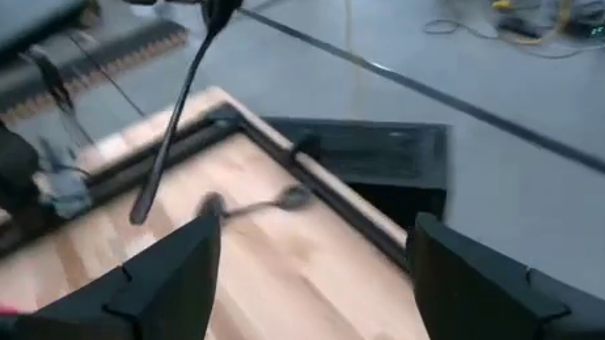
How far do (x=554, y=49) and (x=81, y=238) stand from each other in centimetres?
252.4

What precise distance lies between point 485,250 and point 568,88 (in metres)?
2.393

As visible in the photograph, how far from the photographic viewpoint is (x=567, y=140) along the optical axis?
6.064 feet

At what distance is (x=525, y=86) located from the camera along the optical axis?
84.24 inches

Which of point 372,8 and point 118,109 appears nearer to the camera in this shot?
point 118,109

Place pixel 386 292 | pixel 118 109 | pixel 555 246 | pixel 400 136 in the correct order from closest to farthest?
pixel 386 292 → pixel 400 136 → pixel 555 246 → pixel 118 109

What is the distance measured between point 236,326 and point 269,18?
283.7 cm

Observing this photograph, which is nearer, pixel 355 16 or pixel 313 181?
pixel 313 181

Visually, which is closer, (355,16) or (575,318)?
(575,318)

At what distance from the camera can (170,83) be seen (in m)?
2.526

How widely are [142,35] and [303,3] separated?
1.220 meters

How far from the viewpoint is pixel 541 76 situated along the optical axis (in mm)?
2186

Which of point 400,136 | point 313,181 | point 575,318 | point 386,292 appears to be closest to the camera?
point 575,318

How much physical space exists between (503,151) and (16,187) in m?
1.788

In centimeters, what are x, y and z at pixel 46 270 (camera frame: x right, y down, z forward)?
(-36.9, 14.4, 58.8)

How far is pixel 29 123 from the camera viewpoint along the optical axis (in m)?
2.238

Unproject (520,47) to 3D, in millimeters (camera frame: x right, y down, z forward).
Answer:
(1193, -674, 2390)

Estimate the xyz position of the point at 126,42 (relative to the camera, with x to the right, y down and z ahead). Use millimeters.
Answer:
(-1291, -935, 3001)

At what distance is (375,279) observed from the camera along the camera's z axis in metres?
0.526

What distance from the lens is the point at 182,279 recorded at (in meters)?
0.074

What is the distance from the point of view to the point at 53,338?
3.9 centimetres

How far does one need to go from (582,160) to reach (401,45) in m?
1.174

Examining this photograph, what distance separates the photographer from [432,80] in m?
2.258
